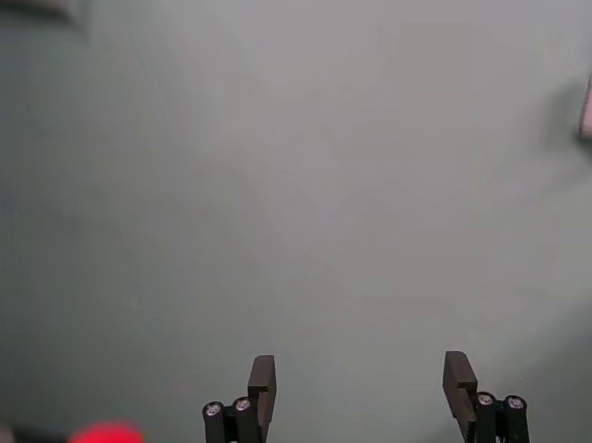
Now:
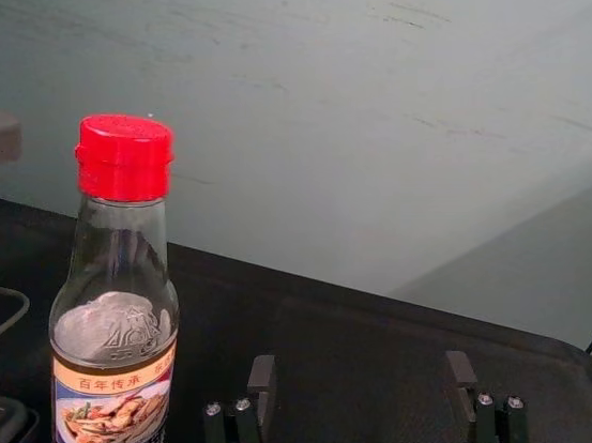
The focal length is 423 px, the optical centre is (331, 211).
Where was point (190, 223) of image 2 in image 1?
[160, 417]
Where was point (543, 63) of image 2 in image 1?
[489, 257]
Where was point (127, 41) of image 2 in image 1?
[118, 244]
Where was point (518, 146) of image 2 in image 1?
[479, 330]
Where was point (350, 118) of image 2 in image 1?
[321, 309]
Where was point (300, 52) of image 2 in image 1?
[273, 253]
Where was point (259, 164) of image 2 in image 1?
[234, 354]
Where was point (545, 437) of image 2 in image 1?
out of view
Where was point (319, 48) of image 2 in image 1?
[291, 249]
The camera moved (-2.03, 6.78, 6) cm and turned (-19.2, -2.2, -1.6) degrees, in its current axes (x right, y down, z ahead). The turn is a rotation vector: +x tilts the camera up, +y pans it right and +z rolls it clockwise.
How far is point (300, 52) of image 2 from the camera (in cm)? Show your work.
In image 1: (273, 253)
Lens distortion: small
With the camera's turn undone = (273, 253) rotated by (19.2, 2.2, 1.6) degrees = (289, 108)
Shift in y = 108 - 52 = 56 px
Pixels from centre = 108 - 211 = -103 px
Depth = (focal length × move down - pixels from centre × move ahead) / shift = (423 × 6.78 - (-103) × 6) / 56 = (2867.94 - (-618)) / 56 = 3485.94 / 56 = 62.2 cm
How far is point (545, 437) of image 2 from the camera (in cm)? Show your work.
In image 1: out of view, so can't triangulate
Depth ≈ 30.8 cm
